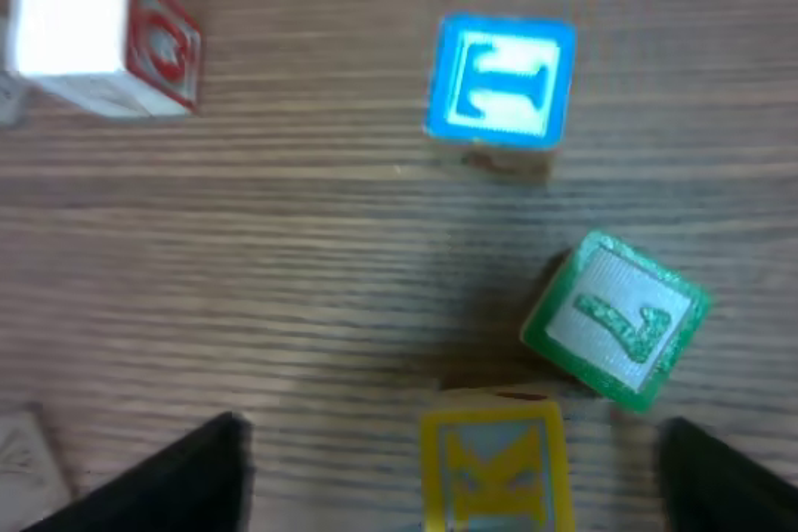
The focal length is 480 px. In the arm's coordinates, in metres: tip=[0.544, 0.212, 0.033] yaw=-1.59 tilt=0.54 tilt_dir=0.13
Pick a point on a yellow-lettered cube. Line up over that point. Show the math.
Yellow-lettered cube: pixel (491, 466)
Going straight down, the gripper lands at: (465, 434)
Error right in the image ≈ 0.005 m
Error up in the image ≈ -0.006 m
Image right, in the arm's axes = (cos(yaw), sin(yaw)) = (cos(-1.59), sin(-1.59)) = (-0.019, -1.000)
Image up, in the arm's axes = (-sin(yaw), cos(yaw)) = (1.000, -0.019)
Move = error right × image right + error up × image up = 0.005 × (-0.019, -1.000) + (-0.006) × (1.000, -0.019) = (-0.006, -0.005) m
Goal = tip + move = (0.544, 0.212) + (-0.006, -0.005) = (0.538, 0.207) m
Length of the move = √((-0.006)² + (-0.005)²) = 0.008 m
Lined up to begin with (within 0.02 m)? 0.008 < 0.02, so yes
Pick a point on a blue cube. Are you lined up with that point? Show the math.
Blue cube: pixel (500, 82)
Going straight down, the gripper lands at: (465, 434)
Error right in the image ≈ 0.008 m
Error up in the image ≈ 0.076 m
Image right, in the arm's axes = (cos(yaw), sin(yaw)) = (cos(-1.59), sin(-1.59)) = (-0.019, -1.000)
Image up, in the arm's axes = (-sin(yaw), cos(yaw)) = (1.000, -0.019)
Move = error right × image right + error up × image up = 0.008 × (-0.019, -1.000) + 0.076 × (1.000, -0.019) = (0.076, -0.009) m
Goal = tip + move = (0.544, 0.212) + (0.076, -0.009) = (0.620, 0.203) m
Length of the move = √(0.076² + (-0.009)²) = 0.077 m
Lined up (within 0.02 m)? 0.077 ≥ 0.02, so no
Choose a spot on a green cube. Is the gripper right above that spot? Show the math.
Green cube: pixel (616, 319)
Going straight down, the gripper lands at: (465, 434)
Error right in the image ≈ 0.032 m
Error up in the image ≈ 0.024 m
Image right, in the arm's axes = (cos(yaw), sin(yaw)) = (cos(-1.59), sin(-1.59)) = (-0.019, -1.000)
Image up, in the arm's axes = (-sin(yaw), cos(yaw)) = (1.000, -0.019)
Move = error right × image right + error up × image up = 0.032 × (-0.019, -1.000) + 0.024 × (1.000, -0.019) = (0.023, -0.032) m
Goal = tip + move = (0.544, 0.212) + (0.023, -0.032) = (0.567, 0.180) m
Length of the move = √(0.023² + (-0.032)²) = 0.039 m
Lined up (within 0.02 m)? 0.039 ≥ 0.02, so no
